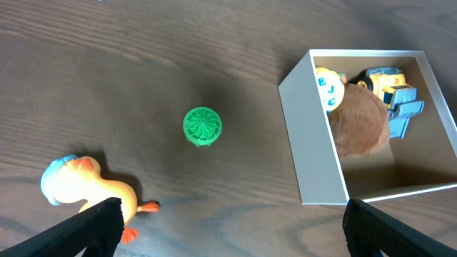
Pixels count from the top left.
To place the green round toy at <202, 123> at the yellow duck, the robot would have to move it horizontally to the left in the image.
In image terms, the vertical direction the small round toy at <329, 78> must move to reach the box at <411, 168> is down.
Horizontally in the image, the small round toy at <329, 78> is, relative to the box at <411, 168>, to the left.
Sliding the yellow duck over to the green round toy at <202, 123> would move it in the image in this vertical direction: up.
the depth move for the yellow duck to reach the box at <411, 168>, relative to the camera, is farther
